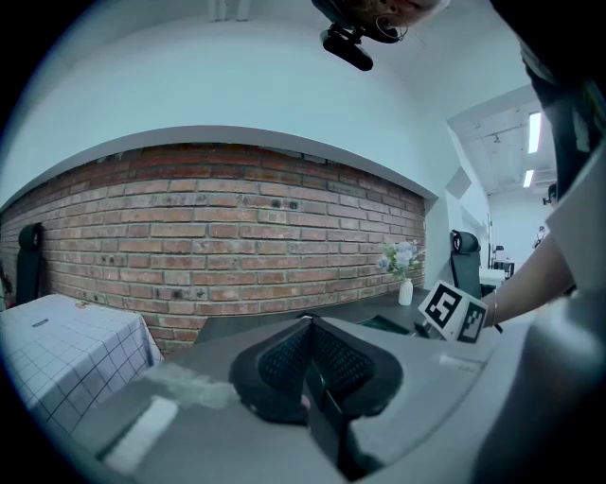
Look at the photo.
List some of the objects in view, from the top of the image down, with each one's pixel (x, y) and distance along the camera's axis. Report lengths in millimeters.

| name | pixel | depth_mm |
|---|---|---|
| white flower vase | [405, 292] | 563 |
| dark green tray | [378, 321] | 348 |

